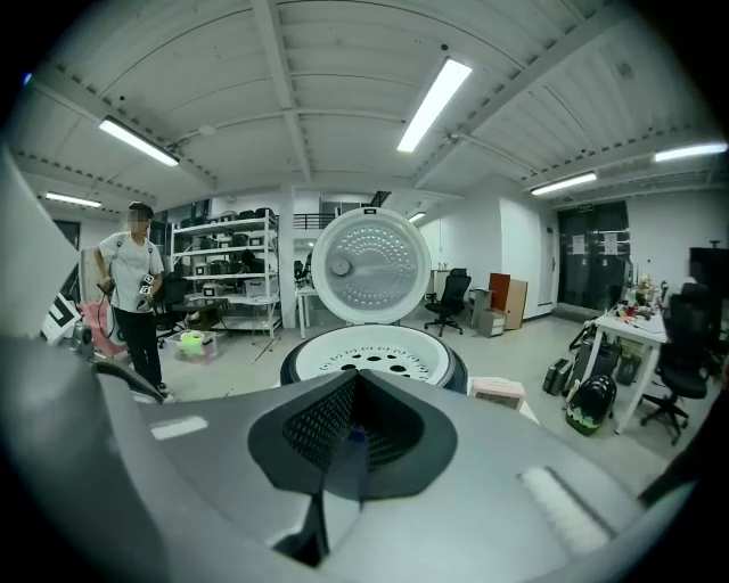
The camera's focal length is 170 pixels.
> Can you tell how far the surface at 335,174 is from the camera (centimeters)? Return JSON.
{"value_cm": 286.2}
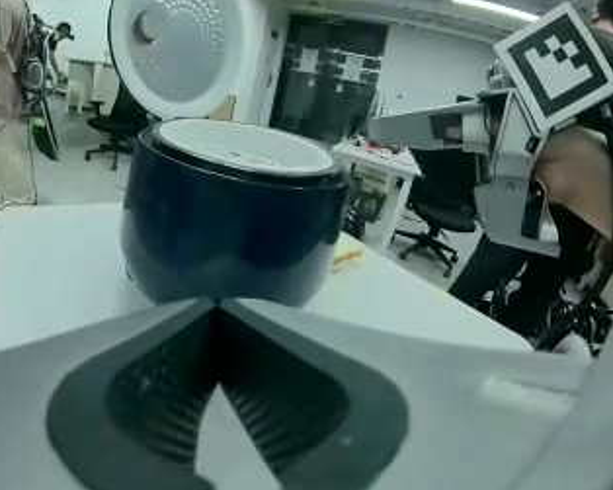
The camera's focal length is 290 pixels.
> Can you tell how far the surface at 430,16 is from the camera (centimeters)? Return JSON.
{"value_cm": 359.4}
